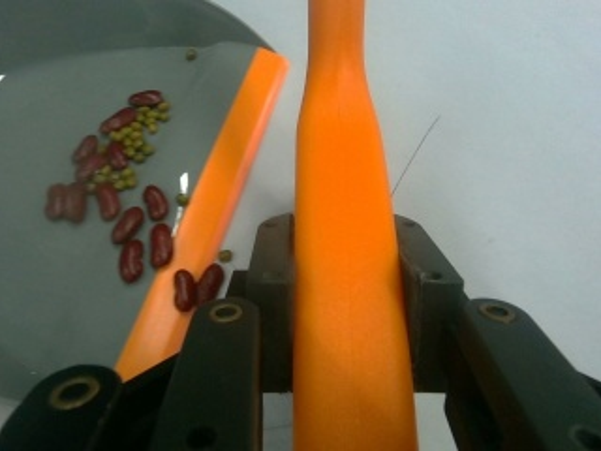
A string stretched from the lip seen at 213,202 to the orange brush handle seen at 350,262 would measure 0.090 meters.
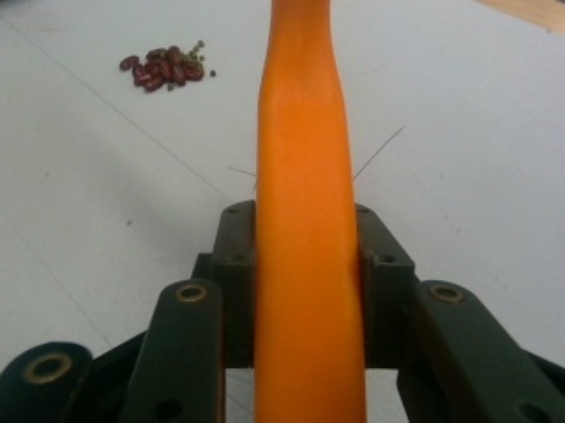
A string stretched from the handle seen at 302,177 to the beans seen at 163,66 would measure 0.218 meters.
